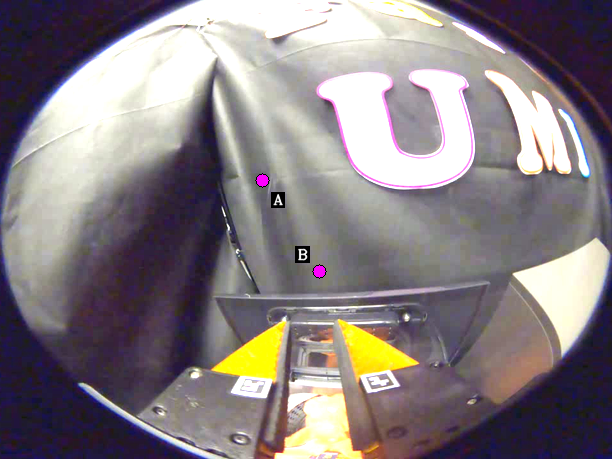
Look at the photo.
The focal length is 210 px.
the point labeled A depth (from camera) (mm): 411
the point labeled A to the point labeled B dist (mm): 270
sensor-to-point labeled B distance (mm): 486
